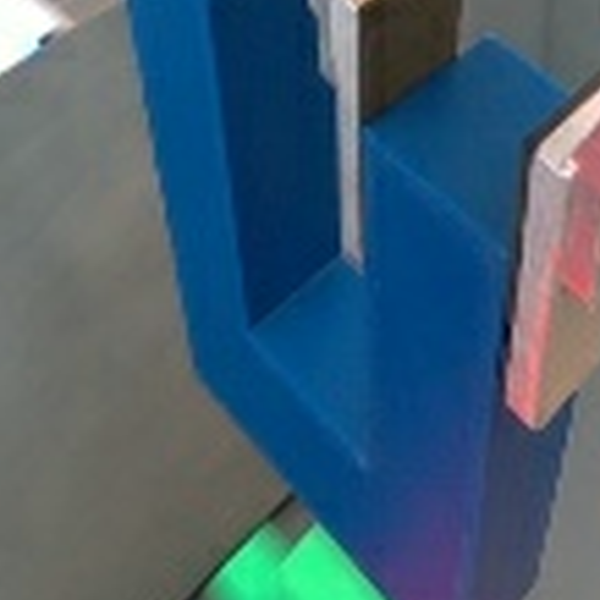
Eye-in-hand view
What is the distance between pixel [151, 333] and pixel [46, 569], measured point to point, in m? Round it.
Estimated: 0.10 m.
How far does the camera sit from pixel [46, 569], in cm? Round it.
The camera is 42 cm from pixel [46, 569].
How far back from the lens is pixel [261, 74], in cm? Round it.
Looks like 19 cm.
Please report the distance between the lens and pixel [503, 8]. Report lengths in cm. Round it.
58 cm, roughly.
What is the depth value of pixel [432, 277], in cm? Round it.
I'd say 15 cm.
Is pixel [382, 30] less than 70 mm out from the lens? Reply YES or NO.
NO
